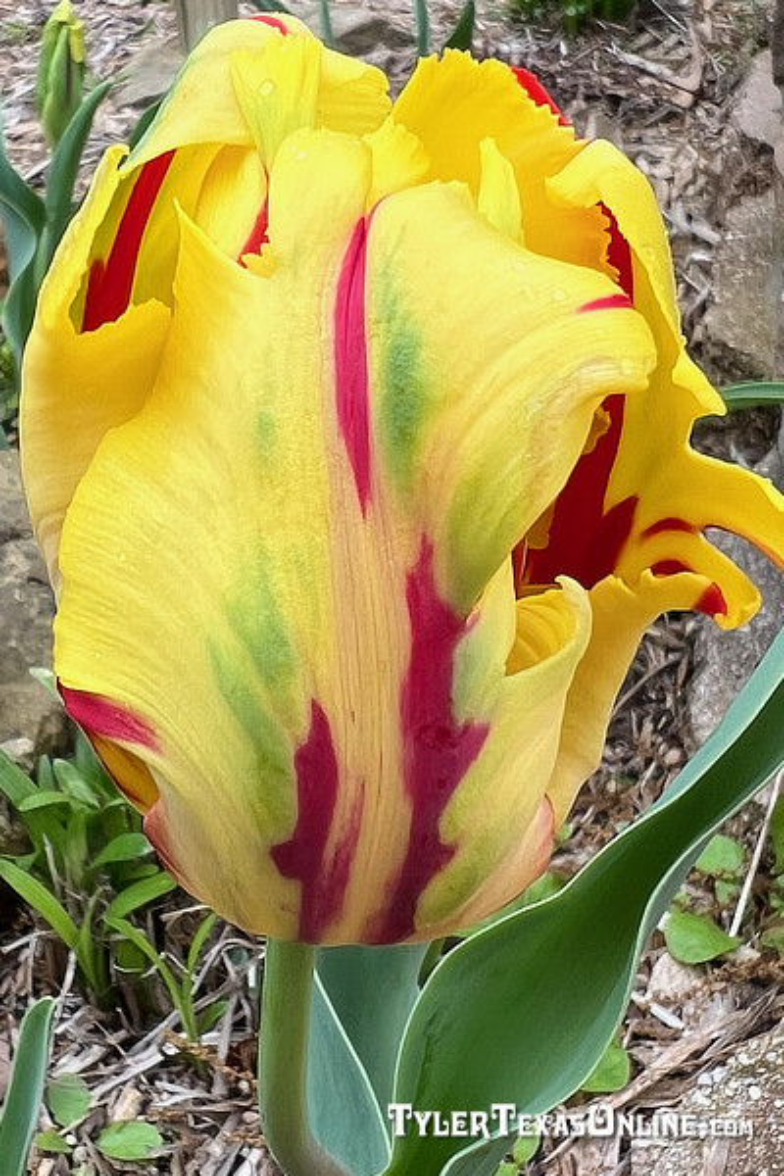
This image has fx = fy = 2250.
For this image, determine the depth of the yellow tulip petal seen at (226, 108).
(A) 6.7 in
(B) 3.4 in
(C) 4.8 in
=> A
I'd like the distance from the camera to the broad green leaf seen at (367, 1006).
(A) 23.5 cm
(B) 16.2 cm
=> A
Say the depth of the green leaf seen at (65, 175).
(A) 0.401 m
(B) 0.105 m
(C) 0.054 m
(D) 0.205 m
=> A
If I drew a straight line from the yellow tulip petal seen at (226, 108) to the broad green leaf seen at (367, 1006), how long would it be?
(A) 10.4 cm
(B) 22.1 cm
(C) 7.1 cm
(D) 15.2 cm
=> A
